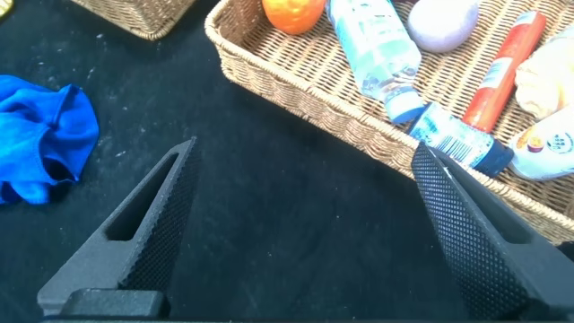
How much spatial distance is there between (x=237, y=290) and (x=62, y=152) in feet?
0.774

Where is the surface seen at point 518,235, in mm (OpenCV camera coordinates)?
(67, 21, 83)

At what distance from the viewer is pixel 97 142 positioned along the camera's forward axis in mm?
334

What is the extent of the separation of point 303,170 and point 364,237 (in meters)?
0.090

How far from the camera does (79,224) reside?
305mm

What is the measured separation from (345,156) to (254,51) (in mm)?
170

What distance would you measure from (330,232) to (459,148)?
138 mm

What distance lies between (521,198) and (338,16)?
0.238 metres

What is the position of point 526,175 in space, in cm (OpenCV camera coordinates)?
(22.7, 1.0, 27.1)

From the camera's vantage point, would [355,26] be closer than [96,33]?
Yes

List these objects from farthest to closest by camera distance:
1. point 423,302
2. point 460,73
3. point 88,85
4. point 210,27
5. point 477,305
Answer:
point 88,85 > point 460,73 > point 210,27 > point 423,302 > point 477,305

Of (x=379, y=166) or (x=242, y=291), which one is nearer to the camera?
(x=242, y=291)

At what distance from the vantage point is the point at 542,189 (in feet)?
0.929

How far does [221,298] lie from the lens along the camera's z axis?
274mm

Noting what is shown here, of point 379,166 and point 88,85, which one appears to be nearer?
point 379,166

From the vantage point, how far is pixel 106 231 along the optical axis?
0.262 feet

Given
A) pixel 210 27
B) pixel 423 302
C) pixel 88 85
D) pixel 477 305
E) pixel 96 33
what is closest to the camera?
pixel 477 305

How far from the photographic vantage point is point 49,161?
29.2 cm

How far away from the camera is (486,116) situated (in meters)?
0.282

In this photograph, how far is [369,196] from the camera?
0.967 ft

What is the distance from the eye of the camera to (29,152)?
0.279 meters

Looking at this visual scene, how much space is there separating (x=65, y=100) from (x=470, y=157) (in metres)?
0.417

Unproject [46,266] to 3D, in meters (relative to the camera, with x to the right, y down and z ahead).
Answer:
(-0.243, 0.104, 0.293)
